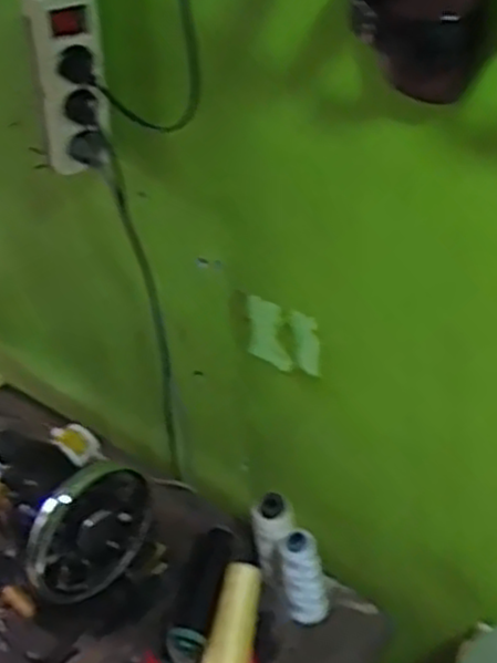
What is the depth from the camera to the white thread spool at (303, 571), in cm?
85.9
